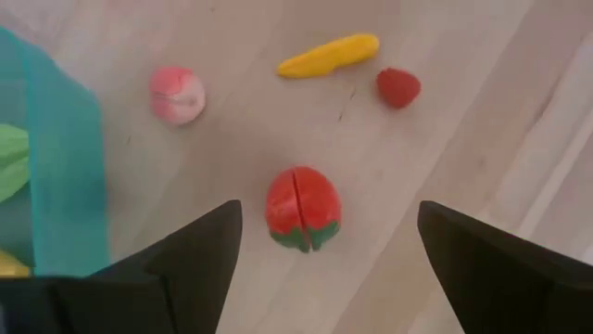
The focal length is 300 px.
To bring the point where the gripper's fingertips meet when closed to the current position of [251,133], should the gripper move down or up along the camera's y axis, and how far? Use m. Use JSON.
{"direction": "up", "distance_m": 0.038}

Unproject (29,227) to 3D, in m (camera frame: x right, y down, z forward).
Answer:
(-0.151, 0.036, 0.167)

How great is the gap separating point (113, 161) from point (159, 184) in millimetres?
29

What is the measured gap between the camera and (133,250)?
0.18m

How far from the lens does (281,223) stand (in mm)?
159

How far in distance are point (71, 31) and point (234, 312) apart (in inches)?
7.64

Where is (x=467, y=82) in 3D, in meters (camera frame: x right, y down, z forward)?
(0.120, -0.057, 0.207)

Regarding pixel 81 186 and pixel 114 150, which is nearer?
pixel 81 186

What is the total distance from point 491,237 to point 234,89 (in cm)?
15.5

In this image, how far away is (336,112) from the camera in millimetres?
194

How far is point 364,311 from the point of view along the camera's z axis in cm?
20.3

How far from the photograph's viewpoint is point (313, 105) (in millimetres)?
192

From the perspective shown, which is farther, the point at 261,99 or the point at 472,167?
the point at 472,167

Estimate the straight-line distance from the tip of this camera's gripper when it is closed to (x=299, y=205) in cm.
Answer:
4.8

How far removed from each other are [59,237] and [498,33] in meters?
0.28

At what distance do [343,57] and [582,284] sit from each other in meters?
0.17

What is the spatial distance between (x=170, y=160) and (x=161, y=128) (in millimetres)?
20

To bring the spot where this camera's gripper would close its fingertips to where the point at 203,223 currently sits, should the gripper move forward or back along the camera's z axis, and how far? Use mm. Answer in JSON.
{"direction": "back", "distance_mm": 27}

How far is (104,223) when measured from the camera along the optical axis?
6.84 inches

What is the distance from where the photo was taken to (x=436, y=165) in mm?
206

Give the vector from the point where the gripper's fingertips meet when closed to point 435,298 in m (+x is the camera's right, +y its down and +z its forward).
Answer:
(0.029, 0.019, -0.026)

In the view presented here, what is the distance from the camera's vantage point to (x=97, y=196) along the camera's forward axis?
0.545 ft

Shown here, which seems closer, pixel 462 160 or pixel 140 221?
pixel 140 221

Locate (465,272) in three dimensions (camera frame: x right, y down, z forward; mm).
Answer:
(42, 27, 74)

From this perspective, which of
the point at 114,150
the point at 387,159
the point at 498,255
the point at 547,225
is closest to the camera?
the point at 498,255

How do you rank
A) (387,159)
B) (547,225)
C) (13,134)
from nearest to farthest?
1. (13,134)
2. (387,159)
3. (547,225)

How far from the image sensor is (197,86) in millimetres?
163
